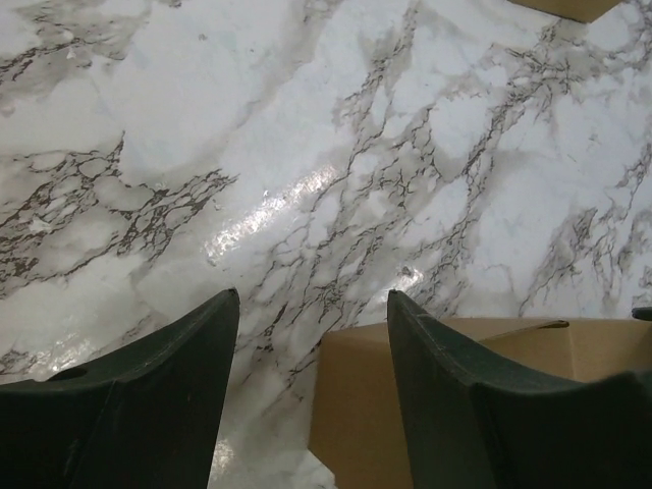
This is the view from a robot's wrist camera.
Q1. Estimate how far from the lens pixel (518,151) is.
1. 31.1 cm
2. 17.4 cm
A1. 1. 31.1 cm

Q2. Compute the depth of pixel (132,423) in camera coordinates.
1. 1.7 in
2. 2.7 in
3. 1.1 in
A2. 2. 2.7 in

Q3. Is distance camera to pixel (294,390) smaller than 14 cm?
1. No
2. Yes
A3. 1. No

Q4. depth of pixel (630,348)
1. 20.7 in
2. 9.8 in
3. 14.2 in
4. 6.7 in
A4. 4. 6.7 in

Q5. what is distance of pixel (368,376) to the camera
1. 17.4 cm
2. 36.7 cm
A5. 1. 17.4 cm

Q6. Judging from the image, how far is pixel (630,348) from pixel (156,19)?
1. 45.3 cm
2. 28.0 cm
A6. 2. 28.0 cm

